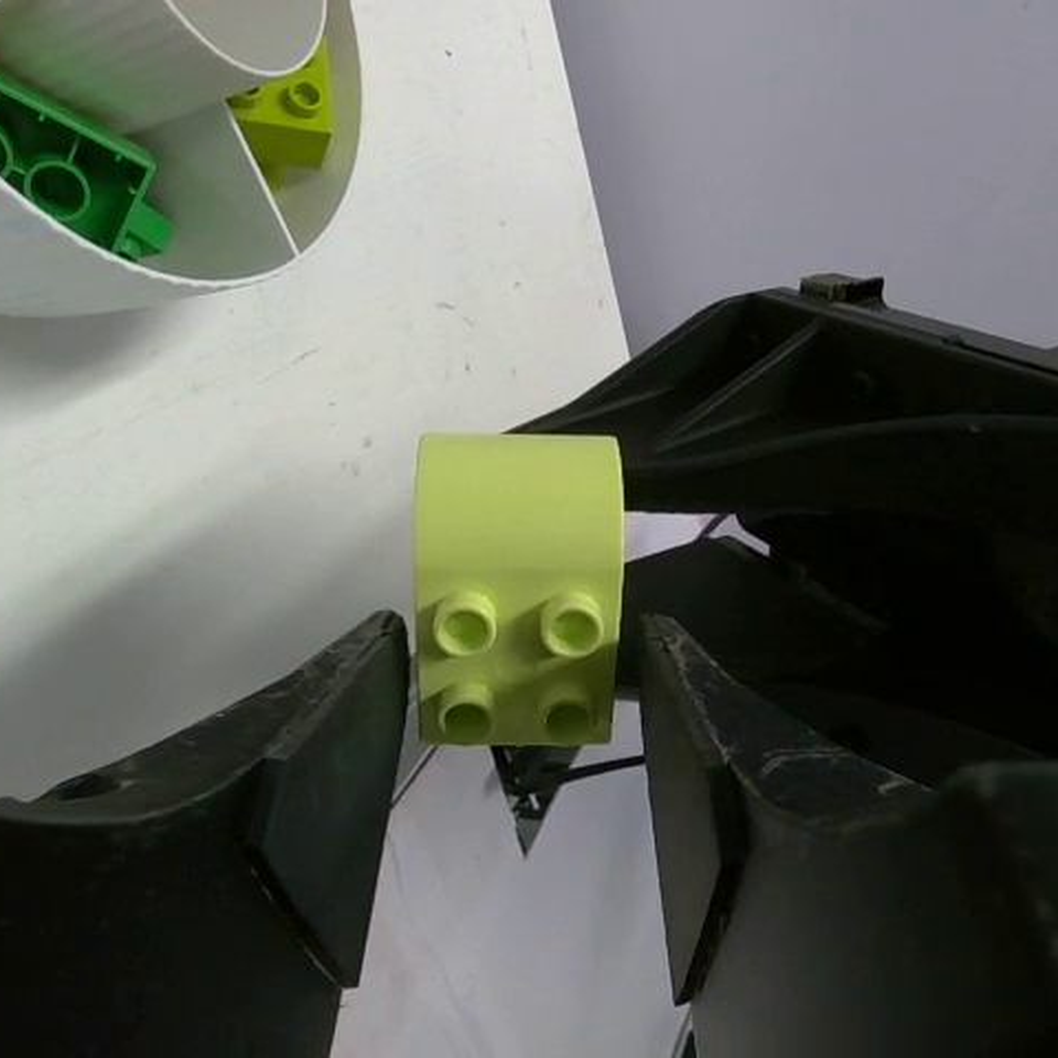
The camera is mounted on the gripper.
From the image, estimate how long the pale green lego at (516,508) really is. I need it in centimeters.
5.0 centimeters
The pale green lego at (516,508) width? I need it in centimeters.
3.1 centimeters
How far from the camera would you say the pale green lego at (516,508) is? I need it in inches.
5.2 inches
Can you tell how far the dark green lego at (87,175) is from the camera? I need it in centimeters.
19.8 centimeters
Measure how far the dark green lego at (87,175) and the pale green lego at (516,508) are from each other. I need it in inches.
5.7 inches
